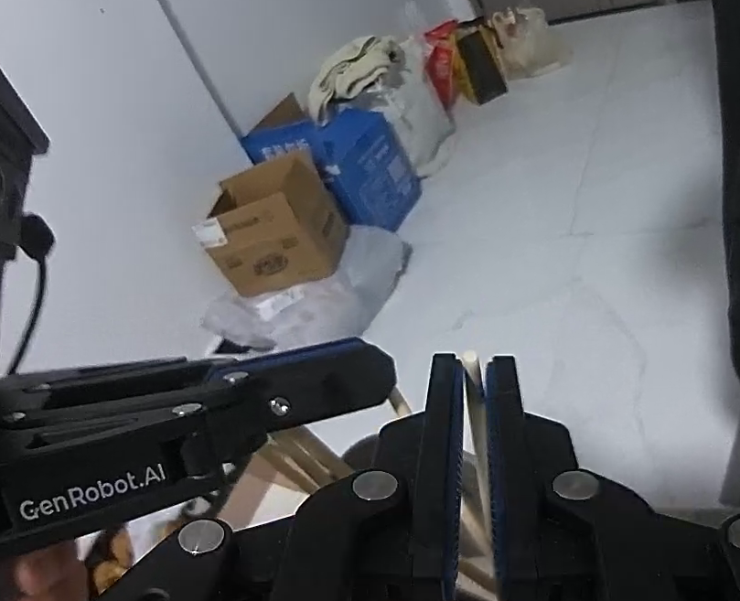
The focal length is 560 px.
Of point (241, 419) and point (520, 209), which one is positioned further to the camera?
point (520, 209)

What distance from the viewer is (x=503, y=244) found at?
1.221 metres

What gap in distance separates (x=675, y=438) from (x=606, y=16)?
1.904m

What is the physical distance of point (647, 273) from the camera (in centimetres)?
96.2

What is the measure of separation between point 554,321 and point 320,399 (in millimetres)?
911

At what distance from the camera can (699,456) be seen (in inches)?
26.75

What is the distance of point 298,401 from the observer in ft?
0.512

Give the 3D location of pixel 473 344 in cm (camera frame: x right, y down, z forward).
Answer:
(19.4, 8.5, 105.8)

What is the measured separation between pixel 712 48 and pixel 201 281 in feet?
5.371

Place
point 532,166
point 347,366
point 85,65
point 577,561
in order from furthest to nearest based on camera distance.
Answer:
1. point 532,166
2. point 85,65
3. point 347,366
4. point 577,561

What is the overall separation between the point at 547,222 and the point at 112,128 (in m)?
0.991

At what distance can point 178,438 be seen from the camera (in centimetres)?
11.5

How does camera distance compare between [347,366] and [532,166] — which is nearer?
[347,366]

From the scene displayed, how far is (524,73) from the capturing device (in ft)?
5.898

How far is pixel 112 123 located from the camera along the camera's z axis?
3.591 feet

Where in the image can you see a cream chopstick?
[475, 420]

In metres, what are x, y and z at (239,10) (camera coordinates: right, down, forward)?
(-0.383, -0.759, 1.350)

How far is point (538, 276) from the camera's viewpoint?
3.617 feet
